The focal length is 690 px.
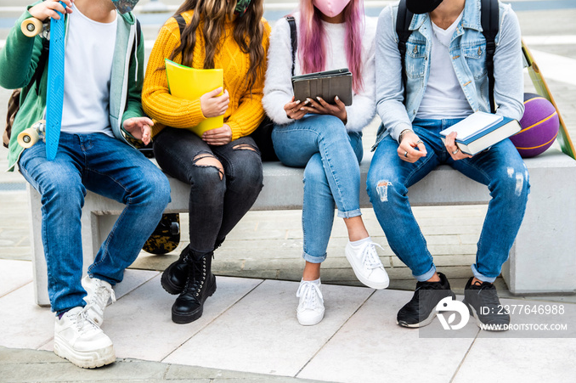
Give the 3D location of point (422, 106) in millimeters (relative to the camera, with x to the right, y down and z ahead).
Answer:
(622, -392, 3201)

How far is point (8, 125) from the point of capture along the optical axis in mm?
3112

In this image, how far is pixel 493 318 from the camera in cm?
290

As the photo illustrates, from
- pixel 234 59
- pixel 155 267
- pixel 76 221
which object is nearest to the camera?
pixel 76 221

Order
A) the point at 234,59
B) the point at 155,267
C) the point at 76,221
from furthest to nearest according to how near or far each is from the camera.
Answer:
1. the point at 155,267
2. the point at 234,59
3. the point at 76,221

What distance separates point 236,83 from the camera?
3261 mm

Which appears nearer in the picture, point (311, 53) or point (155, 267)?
point (311, 53)

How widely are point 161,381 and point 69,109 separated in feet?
4.16

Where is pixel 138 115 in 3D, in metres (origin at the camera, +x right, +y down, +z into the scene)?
(-0.67, -0.34, 3.12)

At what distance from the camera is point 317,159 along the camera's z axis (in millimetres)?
3065

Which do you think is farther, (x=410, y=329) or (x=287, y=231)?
(x=287, y=231)

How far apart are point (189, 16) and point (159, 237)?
4.30 feet

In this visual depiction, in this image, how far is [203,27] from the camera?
3.15 meters

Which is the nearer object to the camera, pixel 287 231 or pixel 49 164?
pixel 49 164

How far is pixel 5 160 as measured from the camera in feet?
19.9

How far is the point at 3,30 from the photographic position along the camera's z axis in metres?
14.1

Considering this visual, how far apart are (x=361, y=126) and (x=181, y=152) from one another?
0.85m

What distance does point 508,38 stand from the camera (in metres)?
3.05

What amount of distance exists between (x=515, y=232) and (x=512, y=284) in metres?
0.52

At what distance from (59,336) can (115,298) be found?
418 millimetres

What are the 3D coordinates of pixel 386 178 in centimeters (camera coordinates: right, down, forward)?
(41, -5, 287)

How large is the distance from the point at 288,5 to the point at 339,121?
576 inches

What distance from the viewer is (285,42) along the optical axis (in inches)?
127
